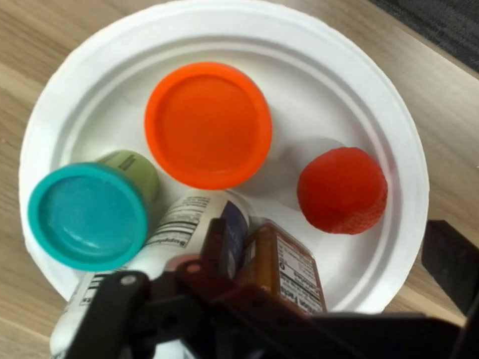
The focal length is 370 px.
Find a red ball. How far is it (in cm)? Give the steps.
Pixel: (342, 191)
Edges: (297, 191), (387, 191)
Size in pixels = 387 - 297 = 90 px
Real size ≈ 4.4 cm
Depth = focal length * real size / size in pixels = 370 * 4.4 / 90 = 18.1 cm
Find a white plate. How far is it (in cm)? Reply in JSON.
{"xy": [408, 164], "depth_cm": 18.6}
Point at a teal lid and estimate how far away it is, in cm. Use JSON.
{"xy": [88, 216], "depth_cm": 16.1}
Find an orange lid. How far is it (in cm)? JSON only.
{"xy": [208, 125], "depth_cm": 14.2}
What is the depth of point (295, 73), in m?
0.178
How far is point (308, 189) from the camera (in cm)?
18.2
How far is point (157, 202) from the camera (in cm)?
21.4
